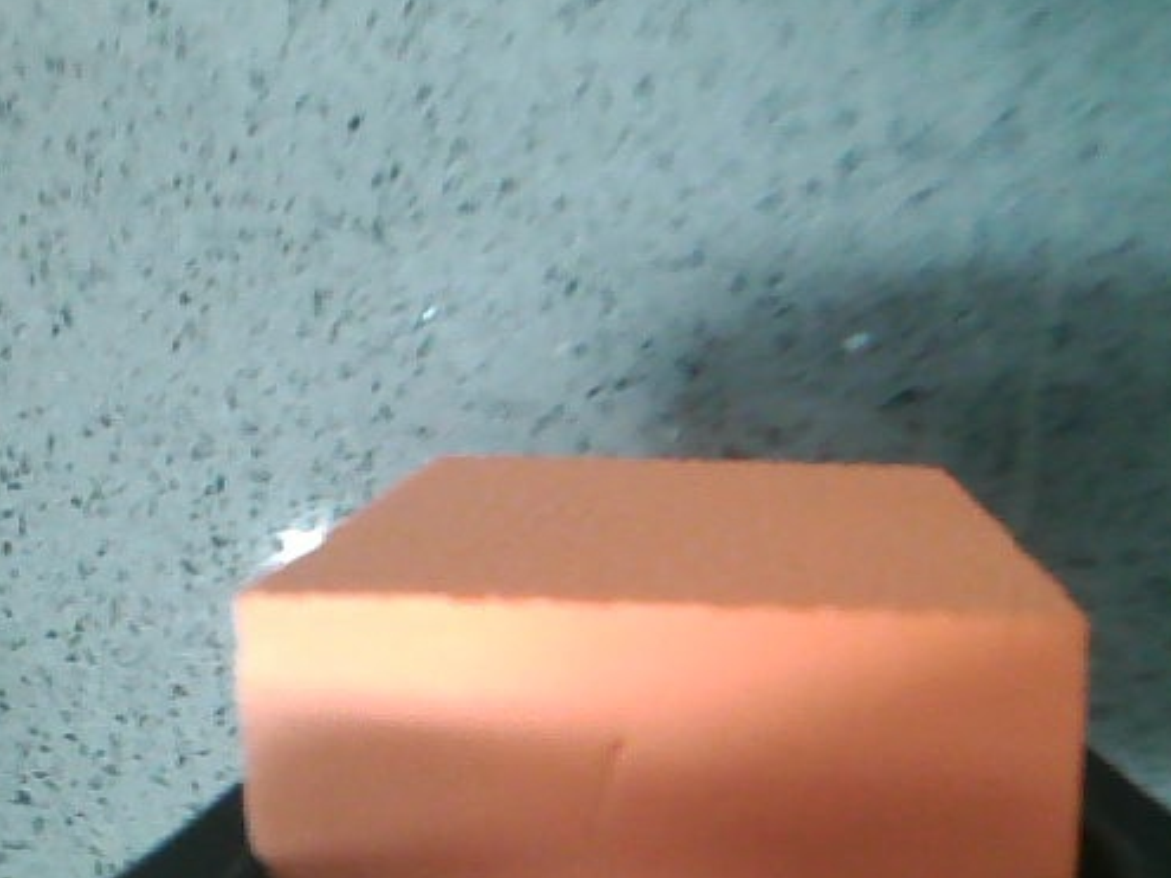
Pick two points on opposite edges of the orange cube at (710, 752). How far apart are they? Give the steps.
True span ≈ 5.7 cm
Edges: (247, 752), (1082, 752)
Apparent span = 1082 - 247 = 835 px
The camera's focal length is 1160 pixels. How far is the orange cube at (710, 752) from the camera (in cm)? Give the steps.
Depth = focal length · true span / apparent span = 1160 · 5.7 / 835 = 7.9 cm
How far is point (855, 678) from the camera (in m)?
0.079
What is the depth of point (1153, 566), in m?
0.169
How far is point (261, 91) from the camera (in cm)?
18.6
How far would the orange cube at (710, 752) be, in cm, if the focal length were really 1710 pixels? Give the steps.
Depth = focal length · true span / apparent span = 1710 · 5.7 / 835 = 11.7 cm
